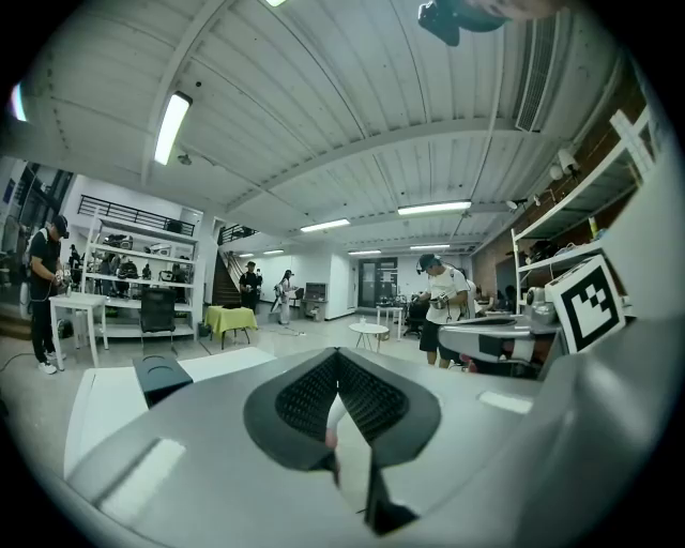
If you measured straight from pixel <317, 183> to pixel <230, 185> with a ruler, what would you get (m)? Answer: 1.64
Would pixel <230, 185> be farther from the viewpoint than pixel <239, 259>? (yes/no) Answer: No.
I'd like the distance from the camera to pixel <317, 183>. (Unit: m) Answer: 2.58
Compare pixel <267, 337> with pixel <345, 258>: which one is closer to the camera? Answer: pixel <267, 337>
